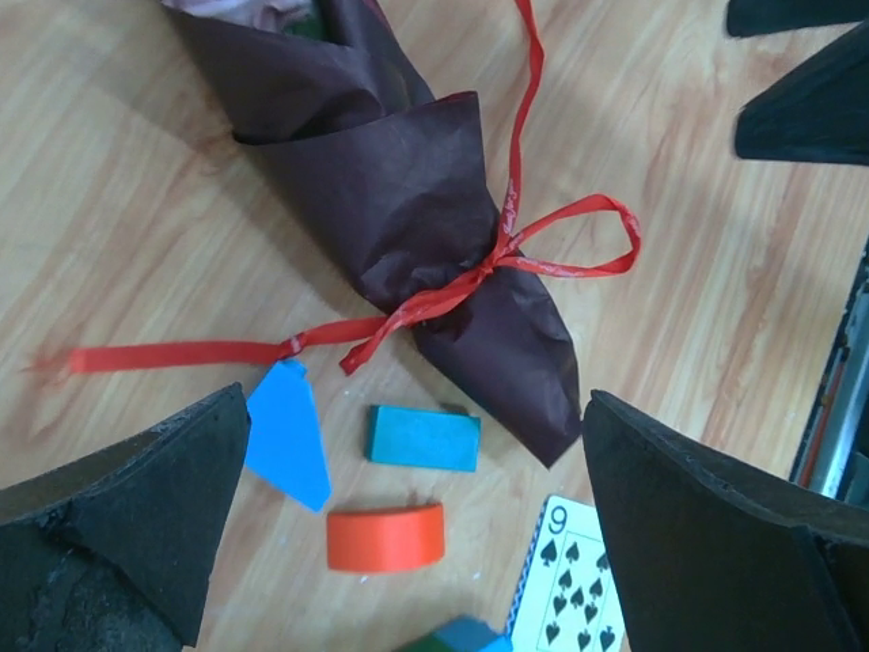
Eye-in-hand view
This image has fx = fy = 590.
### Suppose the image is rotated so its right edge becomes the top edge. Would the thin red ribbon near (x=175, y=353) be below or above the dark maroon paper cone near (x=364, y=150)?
Below.

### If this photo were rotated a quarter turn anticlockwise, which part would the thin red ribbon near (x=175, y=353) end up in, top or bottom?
Bottom.

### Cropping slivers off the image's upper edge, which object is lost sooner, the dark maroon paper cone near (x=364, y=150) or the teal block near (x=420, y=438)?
The dark maroon paper cone.

